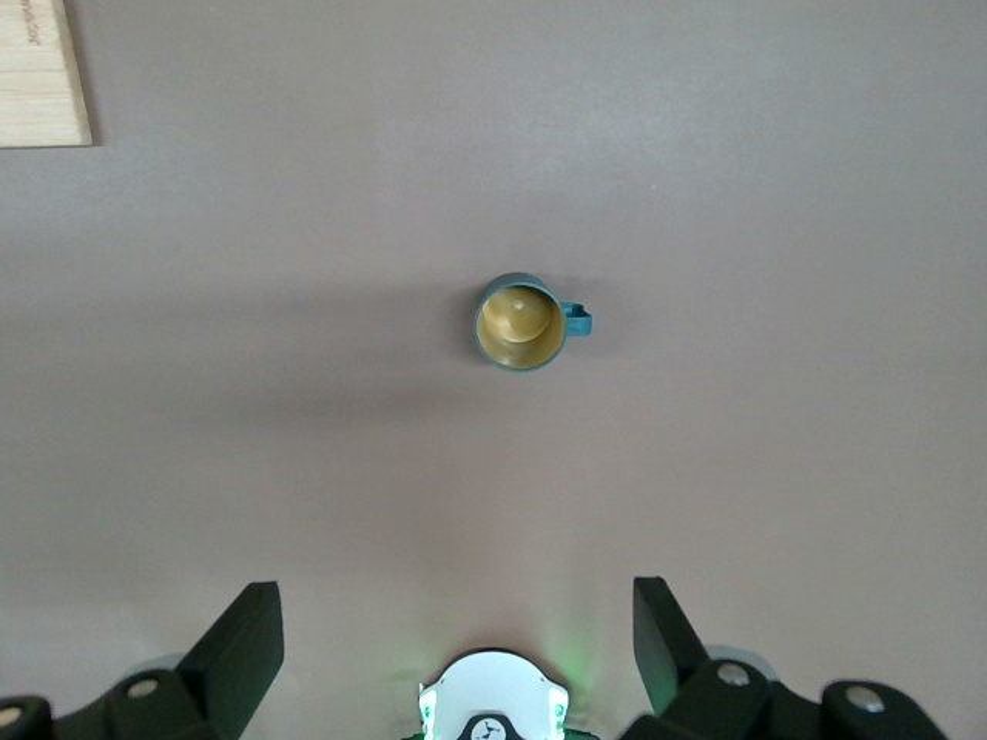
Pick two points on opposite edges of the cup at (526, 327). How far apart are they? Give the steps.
True size: about 9.2 cm
Endpoints: (502, 367), (550, 290)
Size in pixels = sqrt((550 - 502)^2 + (367 - 290)^2) = 91 px
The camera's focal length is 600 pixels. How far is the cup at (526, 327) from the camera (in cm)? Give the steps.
Distance = focal length * true size / size in pixels = 600 * 9.2 / 91 = 60.7 cm
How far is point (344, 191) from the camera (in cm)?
58.5
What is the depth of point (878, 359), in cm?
62.5
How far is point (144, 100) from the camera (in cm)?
56.3
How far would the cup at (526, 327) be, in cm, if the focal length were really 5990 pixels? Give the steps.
Distance = focal length * true size / size in pixels = 5990 * 9.2 / 91 = 605.6 cm
